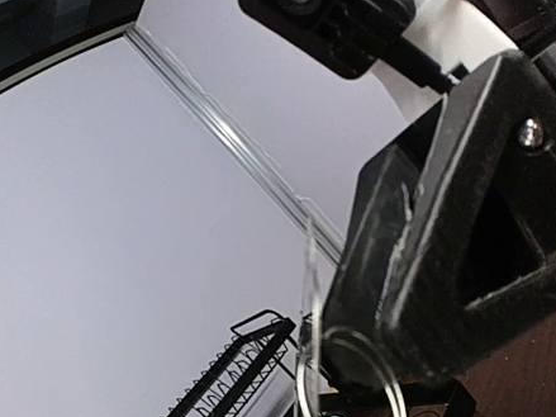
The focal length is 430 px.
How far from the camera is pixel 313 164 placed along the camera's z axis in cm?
88.2

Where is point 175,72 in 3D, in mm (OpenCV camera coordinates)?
(-235, -313, 931)

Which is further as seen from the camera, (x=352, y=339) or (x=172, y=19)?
(x=172, y=19)

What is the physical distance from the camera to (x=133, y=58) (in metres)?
0.936

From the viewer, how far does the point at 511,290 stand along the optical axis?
0.239 feet

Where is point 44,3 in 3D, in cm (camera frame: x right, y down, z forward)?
(-161.3, -145.6, 245.2)

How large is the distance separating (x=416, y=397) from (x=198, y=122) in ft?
2.383

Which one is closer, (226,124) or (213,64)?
(213,64)

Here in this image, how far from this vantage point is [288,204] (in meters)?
0.963

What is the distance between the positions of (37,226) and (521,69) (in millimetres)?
770

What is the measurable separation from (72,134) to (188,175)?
0.843 ft

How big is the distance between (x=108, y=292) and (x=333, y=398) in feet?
1.457

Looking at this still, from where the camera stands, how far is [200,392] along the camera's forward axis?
69.1 cm

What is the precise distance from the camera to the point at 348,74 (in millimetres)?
129

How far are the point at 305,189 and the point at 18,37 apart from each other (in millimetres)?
3116

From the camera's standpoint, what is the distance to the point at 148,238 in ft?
2.560

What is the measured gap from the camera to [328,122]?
80.0 cm

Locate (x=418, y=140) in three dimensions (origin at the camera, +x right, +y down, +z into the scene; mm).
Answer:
(42, -21, 122)

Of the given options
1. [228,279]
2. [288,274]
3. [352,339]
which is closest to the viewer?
[352,339]

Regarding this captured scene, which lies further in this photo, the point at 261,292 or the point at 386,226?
the point at 261,292

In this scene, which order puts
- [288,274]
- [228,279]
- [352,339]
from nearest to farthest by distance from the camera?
[352,339]
[228,279]
[288,274]

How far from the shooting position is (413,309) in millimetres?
65

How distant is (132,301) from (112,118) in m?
0.388
